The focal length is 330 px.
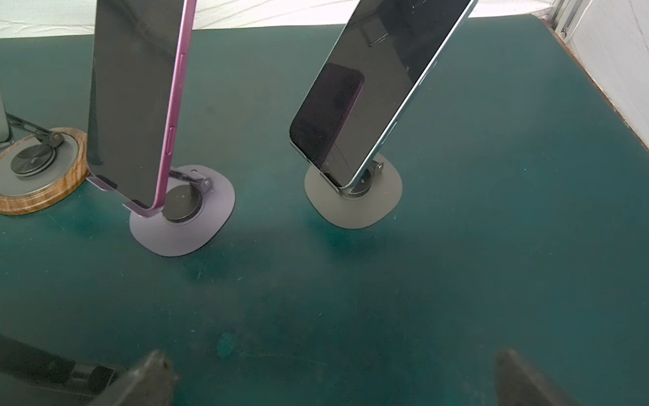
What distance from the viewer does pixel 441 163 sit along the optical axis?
30.6cm

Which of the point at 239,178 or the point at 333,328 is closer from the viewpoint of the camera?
the point at 333,328

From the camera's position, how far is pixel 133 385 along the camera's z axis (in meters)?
0.078

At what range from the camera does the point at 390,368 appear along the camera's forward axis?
218 millimetres

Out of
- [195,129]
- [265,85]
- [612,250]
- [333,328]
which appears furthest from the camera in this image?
[265,85]

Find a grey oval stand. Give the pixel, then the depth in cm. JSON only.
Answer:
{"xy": [375, 206], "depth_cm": 28.1}

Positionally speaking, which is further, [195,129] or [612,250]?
[195,129]

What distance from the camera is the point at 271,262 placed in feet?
0.853

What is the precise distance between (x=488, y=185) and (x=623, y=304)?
11.9 centimetres

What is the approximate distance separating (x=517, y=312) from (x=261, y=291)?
181 millimetres

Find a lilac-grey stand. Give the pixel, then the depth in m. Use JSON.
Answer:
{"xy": [203, 220], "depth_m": 0.281}

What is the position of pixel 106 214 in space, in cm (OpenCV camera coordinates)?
(-18.8, 0.8, 29.1)

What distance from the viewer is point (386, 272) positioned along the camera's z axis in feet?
0.826

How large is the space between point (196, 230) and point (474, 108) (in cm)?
29.8

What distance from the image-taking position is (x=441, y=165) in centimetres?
30.4

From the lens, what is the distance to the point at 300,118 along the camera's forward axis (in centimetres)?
24.5

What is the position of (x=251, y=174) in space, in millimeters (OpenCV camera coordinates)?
(-67, -26, 308)

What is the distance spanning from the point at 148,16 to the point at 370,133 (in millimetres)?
145

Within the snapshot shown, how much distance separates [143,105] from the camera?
19.9 centimetres
